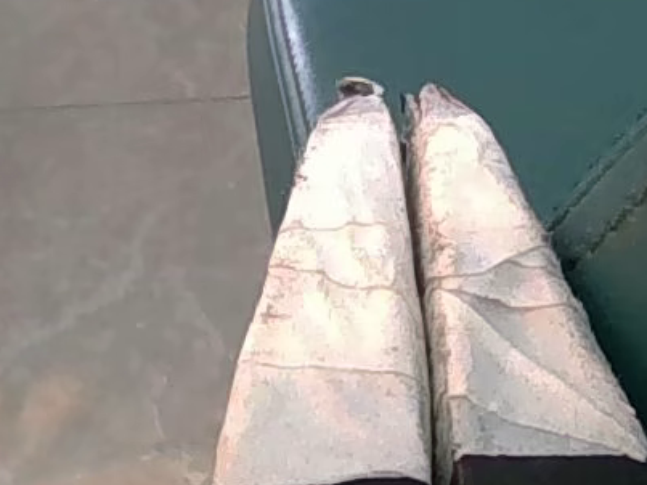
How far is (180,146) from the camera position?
1285mm

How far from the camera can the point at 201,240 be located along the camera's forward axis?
1165 mm

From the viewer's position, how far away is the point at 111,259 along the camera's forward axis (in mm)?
1135

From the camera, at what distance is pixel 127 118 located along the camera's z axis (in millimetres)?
1325

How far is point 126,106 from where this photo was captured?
1.343 metres

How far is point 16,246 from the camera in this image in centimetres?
114.7

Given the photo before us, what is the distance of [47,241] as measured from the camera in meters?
1.153

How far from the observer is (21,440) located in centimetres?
96.1
